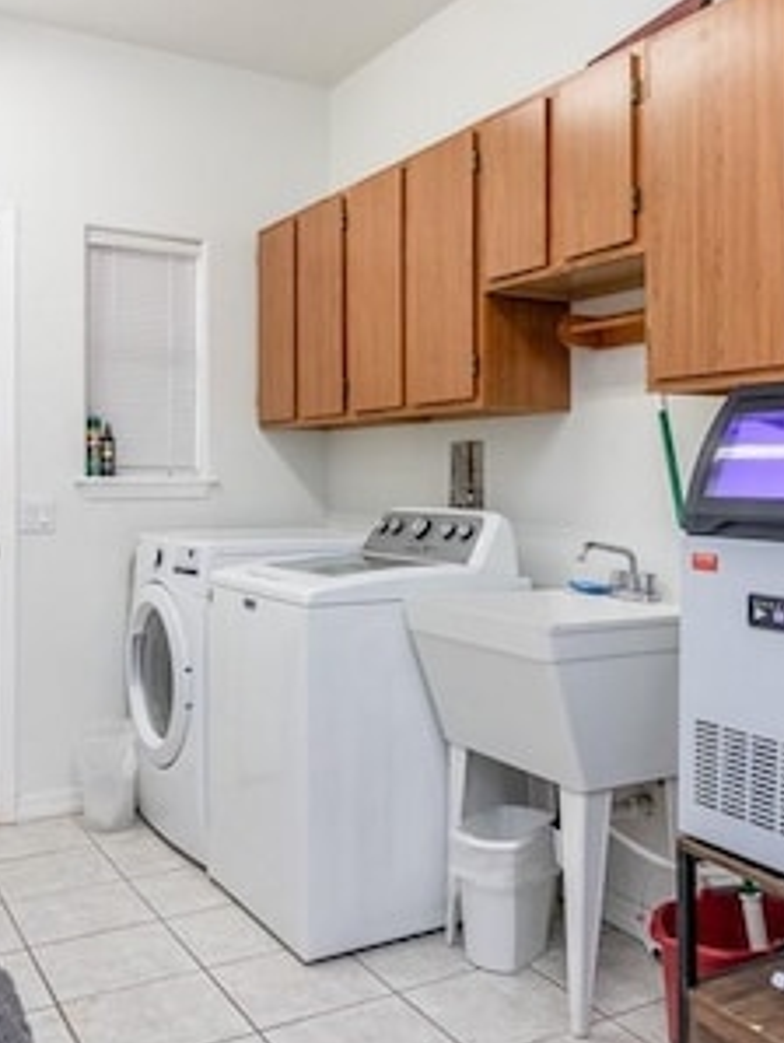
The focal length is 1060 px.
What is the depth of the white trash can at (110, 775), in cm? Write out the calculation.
Edge pixels: (107, 722), (107, 831)
Actual size ≈ 39.8 cm
Size in the image = 831 − 722 = 109 px
Distance from the camera = focal length × actual size ÷ size in the image = 1060 × 39.8 ÷ 109 = 387.0 cm
